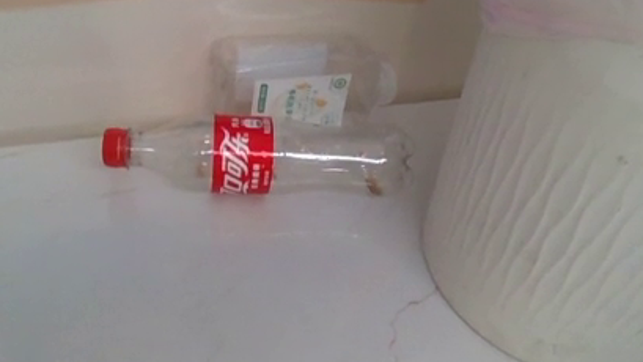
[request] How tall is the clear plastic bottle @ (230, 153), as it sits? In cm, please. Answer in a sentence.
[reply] As it sits, the clear plastic bottle @ (230, 153) is 6.1 centimetres tall.
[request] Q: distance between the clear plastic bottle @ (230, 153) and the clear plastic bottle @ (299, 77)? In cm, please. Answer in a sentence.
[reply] The straight-line distance between the clear plastic bottle @ (230, 153) and the clear plastic bottle @ (299, 77) is 9.6 centimetres.
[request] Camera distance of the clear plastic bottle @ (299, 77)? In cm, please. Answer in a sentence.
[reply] The estimated depth of the clear plastic bottle @ (299, 77) from the camera is 51.3 centimetres.
